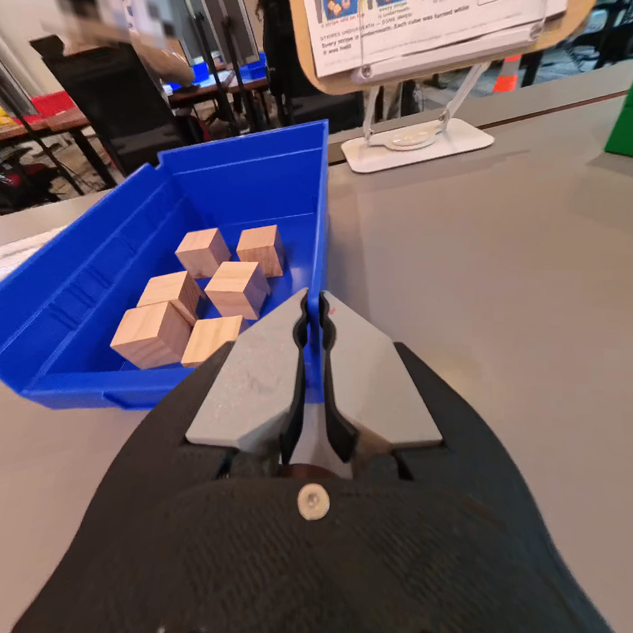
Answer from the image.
Q: Tell me how far it is between the spot at [61, 142] and the spot at [246, 55].
Options: 303 centimeters | 579 centimeters | 1106 centimeters | 2114 centimeters
A: 579 centimeters
Q: What's farther from the viewpoint: the spot at [259, 100] or the spot at [575, 236]?
Options: the spot at [259, 100] | the spot at [575, 236]
A: the spot at [259, 100]
Q: Can you tell how far the spot at [246, 55] is from the camera?
Options: 227 centimeters | 716 centimeters | 403 centimeters | 128 centimeters
A: 128 centimeters
Q: What's the camera depth reading for the spot at [137, 95]?
Options: 149 centimeters | 306 centimeters
A: 149 centimeters
Q: camera to the spot at [224, 80] distance pls
Options: 176 centimeters | 81 centimeters
A: 176 centimeters
Q: what is distance of the spot at [530, 592] to the camera
Options: 7 centimeters | 4 centimeters | 11 centimeters
A: 4 centimeters
